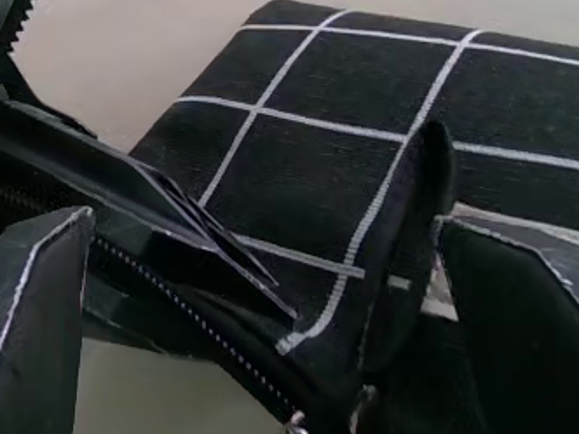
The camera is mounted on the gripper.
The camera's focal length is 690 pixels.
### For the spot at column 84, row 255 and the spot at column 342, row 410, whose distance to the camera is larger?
As for the spot at column 84, row 255 and the spot at column 342, row 410, the farther away is the spot at column 342, row 410.

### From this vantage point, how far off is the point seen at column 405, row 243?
Along the camera's viewing axis, the point seen at column 405, row 243 is 0.154 metres out.

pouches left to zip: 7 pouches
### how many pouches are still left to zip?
7 pouches

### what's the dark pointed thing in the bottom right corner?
It looks like one of the gripper's own fingers.

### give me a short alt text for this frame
Gripper at an open zippered fabric pouch

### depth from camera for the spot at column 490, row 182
By my estimate, the spot at column 490, row 182 is 0.158 metres from the camera.

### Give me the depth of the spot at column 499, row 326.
The picture puts the spot at column 499, row 326 at a depth of 0.090 metres.

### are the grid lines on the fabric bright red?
No, they're white

